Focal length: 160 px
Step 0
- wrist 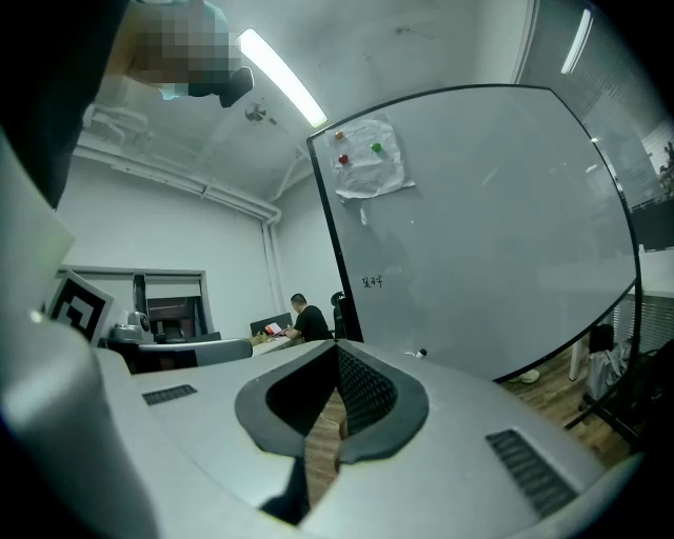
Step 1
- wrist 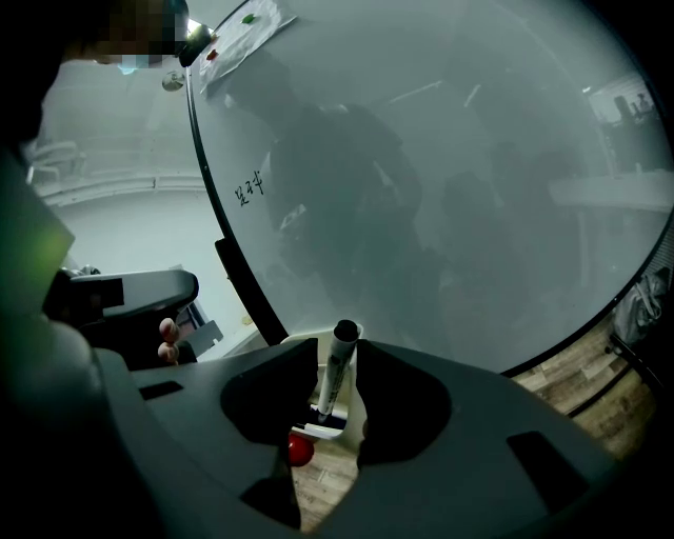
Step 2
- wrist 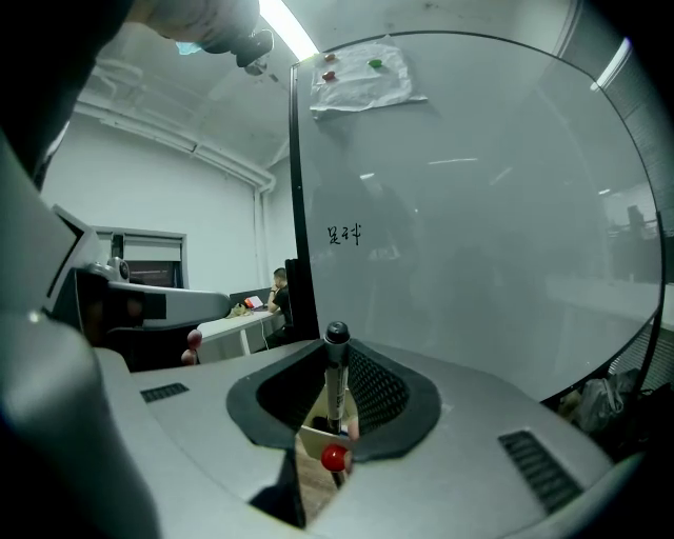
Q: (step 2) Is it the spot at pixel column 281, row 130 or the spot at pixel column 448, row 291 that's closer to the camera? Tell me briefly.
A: Going with the spot at pixel column 448, row 291.
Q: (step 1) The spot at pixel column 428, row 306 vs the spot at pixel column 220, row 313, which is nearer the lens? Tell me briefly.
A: The spot at pixel column 428, row 306 is closer to the camera.
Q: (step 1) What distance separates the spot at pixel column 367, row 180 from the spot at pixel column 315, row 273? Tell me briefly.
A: roughly 0.10 meters
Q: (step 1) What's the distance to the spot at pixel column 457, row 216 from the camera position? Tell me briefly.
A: Close to 0.11 meters.
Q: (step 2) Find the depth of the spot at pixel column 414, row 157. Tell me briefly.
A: Estimated at 0.18 meters.
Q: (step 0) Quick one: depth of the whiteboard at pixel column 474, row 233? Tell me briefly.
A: It's 0.30 meters away.
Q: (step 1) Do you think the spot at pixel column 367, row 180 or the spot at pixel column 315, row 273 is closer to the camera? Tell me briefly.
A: The spot at pixel column 367, row 180, I think.
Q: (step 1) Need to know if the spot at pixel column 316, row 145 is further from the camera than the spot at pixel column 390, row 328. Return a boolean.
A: False
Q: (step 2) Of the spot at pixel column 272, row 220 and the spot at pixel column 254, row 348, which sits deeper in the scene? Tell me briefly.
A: The spot at pixel column 272, row 220 is the farther one.
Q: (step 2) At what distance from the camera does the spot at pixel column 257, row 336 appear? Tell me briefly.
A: 2.24 meters.
